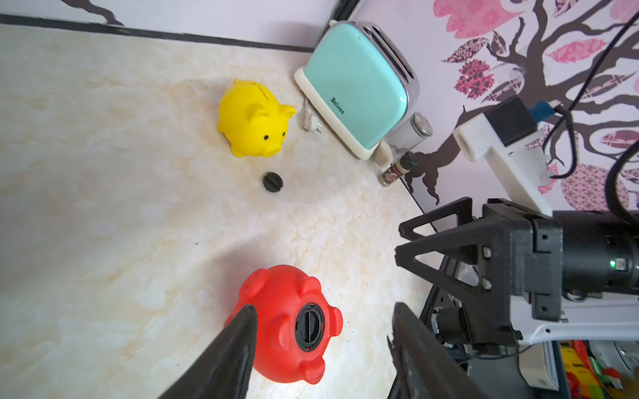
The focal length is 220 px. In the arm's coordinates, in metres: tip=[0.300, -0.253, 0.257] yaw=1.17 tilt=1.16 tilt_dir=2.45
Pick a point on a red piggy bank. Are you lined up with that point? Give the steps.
Red piggy bank: at (298, 320)
Going straight down, the gripper lands at: (209, 343)
Offset right in the picture ≈ 0.066 m
Offset up in the picture ≈ 0.016 m
Picture right, in the arm's axes = (cos(yaw), sin(yaw)) = (cos(1.17), sin(1.17)) = (0.390, 0.921)
Picture up, in the arm's axes = (-sin(yaw), cos(yaw)) = (-0.921, 0.390)
Move = offset right * picture right + offset up * picture up = 0.066 * (0.390, 0.921) + 0.016 * (-0.921, 0.390) = (0.011, 0.067) m
New position = tip + move = (0.300, -0.253) + (0.011, 0.067) = (0.311, -0.186) m
Length of the move = sqrt(0.011^2 + 0.067^2) = 0.068 m
Lined up (within 0.02 m)? 0.068 >= 0.02, so no
